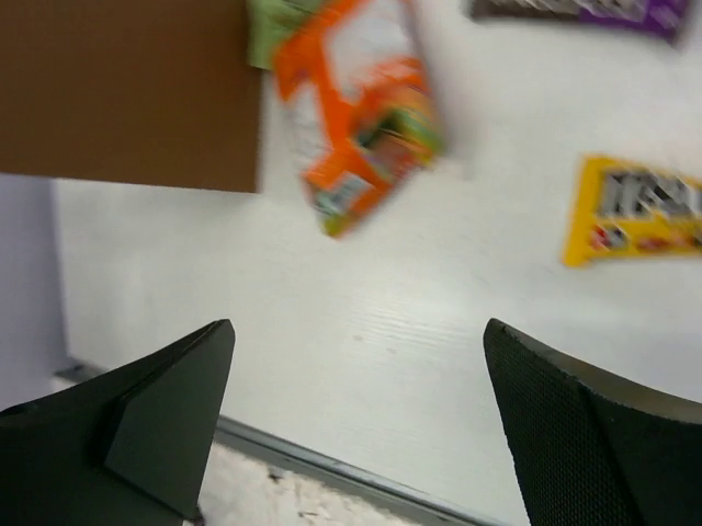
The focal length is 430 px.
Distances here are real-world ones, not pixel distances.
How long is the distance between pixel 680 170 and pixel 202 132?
0.323 meters

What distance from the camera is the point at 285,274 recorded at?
395 millimetres

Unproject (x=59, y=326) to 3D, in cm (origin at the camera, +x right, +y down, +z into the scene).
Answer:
(-51.0, 9.5, 72.5)

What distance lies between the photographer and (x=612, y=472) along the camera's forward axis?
0.074 metres

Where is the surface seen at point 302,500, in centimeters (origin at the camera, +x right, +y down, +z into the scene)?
(-5.4, 21.6, 40.1)

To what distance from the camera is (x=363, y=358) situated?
35.3 centimetres

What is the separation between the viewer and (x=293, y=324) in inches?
15.60

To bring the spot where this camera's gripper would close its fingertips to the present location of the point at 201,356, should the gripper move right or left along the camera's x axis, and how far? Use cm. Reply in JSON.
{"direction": "left", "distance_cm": 4.3}

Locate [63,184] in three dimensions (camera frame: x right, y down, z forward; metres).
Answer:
(-0.453, -0.130, 0.651)

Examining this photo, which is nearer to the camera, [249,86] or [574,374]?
[574,374]

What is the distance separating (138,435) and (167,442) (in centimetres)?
1.4

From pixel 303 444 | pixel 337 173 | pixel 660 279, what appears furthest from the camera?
pixel 303 444

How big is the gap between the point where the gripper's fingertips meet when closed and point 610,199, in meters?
0.166

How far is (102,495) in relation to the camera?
7.5 cm

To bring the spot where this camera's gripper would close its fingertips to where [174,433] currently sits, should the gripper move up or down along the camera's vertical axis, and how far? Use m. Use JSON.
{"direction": "down", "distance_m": 0.022}

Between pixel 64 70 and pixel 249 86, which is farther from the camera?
pixel 249 86

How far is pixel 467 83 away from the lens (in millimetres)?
281

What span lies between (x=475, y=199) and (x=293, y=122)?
0.142 meters

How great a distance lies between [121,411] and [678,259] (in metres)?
0.261

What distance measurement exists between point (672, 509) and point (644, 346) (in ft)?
0.689

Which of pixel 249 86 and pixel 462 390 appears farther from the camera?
pixel 249 86

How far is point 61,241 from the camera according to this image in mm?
670

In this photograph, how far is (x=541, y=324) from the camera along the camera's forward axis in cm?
27.0

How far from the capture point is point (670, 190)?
0.209 meters

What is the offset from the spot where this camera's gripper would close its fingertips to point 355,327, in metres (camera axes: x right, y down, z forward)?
(-0.002, 0.029, 0.205)

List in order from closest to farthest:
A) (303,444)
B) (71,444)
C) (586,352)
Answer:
1. (71,444)
2. (586,352)
3. (303,444)

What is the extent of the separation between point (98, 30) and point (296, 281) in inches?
8.97
